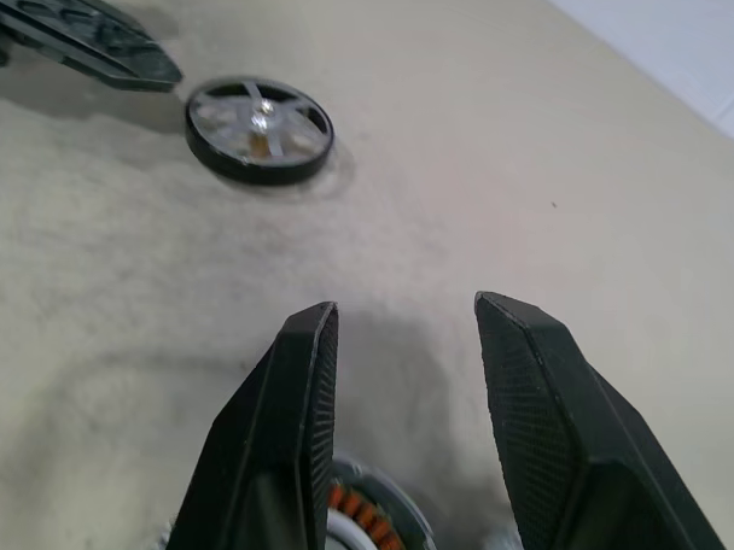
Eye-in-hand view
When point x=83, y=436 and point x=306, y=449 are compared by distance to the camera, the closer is point x=306, y=449.
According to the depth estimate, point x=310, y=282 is 0.236 metres from the camera.
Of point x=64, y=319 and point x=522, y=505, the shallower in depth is point x=522, y=505.
